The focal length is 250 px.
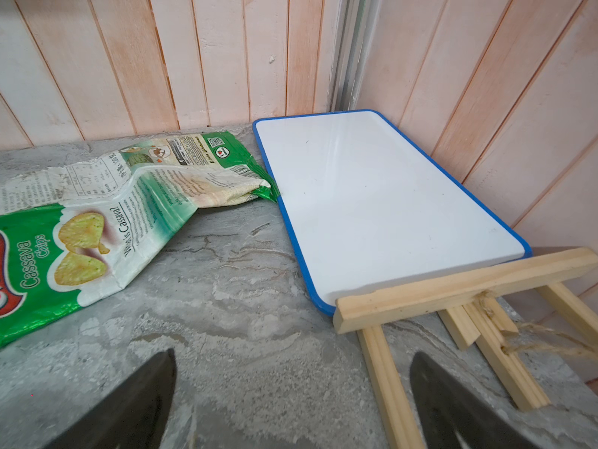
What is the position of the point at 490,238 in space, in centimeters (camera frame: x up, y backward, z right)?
(-1.2, -24.1, 18.0)

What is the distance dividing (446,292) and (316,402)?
11.4cm

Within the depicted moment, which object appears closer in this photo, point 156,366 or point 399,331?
point 156,366

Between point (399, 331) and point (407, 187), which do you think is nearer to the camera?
point (399, 331)

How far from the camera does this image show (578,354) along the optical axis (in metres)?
0.193

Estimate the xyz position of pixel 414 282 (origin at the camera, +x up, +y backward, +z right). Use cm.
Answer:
(-3.9, -18.5, 8.3)

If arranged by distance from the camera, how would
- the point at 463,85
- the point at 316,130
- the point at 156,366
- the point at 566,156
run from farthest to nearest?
the point at 316,130
the point at 463,85
the point at 566,156
the point at 156,366

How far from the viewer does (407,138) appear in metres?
0.362

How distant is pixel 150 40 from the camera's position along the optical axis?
0.320 metres

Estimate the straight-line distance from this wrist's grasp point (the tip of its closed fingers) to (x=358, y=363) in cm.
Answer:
10.1

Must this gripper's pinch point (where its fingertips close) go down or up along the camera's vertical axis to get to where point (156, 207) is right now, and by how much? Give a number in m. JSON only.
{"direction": "up", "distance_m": 0.063}

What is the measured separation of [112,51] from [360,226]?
14.62 inches

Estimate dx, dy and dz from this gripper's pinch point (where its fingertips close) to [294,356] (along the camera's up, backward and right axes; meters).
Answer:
(-0.037, -0.081, -0.002)

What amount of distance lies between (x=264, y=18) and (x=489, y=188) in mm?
349

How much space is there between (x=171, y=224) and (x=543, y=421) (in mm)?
285

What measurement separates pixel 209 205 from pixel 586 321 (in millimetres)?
304

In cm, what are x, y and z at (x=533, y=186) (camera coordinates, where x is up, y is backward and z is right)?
(3.3, -23.8, 21.7)

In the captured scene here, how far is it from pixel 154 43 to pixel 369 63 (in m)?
0.312

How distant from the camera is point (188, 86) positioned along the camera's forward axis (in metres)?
0.365

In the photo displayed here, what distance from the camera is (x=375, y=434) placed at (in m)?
0.152

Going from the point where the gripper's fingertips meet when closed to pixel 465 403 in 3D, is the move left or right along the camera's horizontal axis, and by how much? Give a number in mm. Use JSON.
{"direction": "right", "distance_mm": 47}

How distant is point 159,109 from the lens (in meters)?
0.370

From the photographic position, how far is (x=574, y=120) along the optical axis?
20.6 centimetres

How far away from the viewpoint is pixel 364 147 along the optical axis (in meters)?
0.342

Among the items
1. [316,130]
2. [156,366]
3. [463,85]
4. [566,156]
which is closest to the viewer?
[156,366]

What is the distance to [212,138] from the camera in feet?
1.133

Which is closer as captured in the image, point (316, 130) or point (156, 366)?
point (156, 366)
